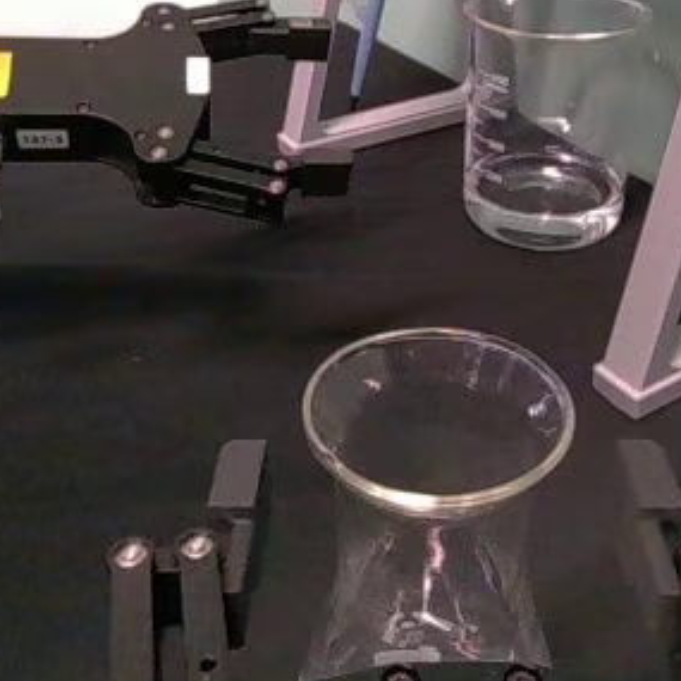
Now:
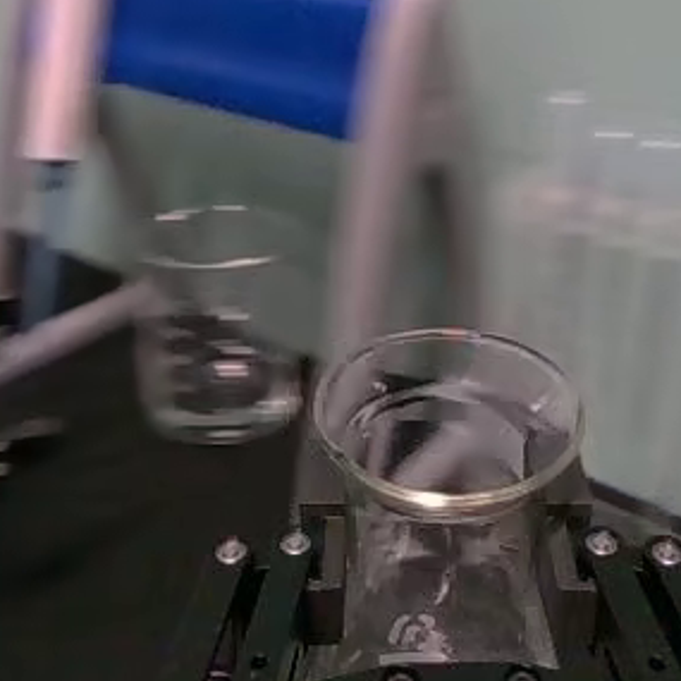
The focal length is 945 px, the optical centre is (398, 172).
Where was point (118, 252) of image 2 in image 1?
[452, 55]
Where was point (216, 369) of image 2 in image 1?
[536, 171]
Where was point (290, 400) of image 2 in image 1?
[617, 217]
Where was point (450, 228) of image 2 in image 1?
out of view
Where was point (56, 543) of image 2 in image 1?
[346, 308]
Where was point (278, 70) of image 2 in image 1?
out of view
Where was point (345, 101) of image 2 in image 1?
out of view
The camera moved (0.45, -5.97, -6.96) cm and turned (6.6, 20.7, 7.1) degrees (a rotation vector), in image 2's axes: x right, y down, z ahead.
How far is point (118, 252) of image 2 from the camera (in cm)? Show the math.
Match in image 1: (452, 55)
Lens distortion: small
Without the rotation = (452, 55) rotated by (-6.6, -20.7, -7.1) degrees = (94, 178)
Parallax in y = 178 − 252 = -74 px
Pixels from centre = 178 − 172 = 6 px
Depth = (focal length × move down − pixels from centre × move ahead) / parallax = (945 × (-5.97) − 6 × (-6.96)) / (-74) = (-5641.65 − (-41.76)) / (-74) = -5599.89 / (-74) = 75.7 cm
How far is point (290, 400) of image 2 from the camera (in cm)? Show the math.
Match in image 1: (617, 217)
Lens distortion: small
Without the rotation = (617, 217) rotated by (-6.6, -20.7, -7.1) degrees = (283, 320)
Parallax in y = 320 − 400 = -80 px
Pixels from centre = 320 − 172 = 148 px
Depth = (focal length × move down − pixels from centre × move ahead) / parallax = (945 × (-5.97) − 148 × (-6.96)) / (-80) = (-5641.65 − (-1030.08)) / (-80) = -4611.57 / (-80) = 57.6 cm
